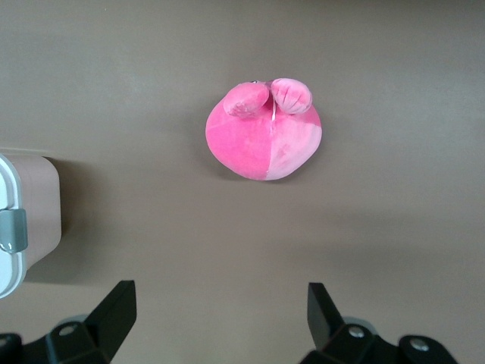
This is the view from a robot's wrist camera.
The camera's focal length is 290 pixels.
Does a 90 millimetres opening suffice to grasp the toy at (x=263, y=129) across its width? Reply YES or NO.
NO
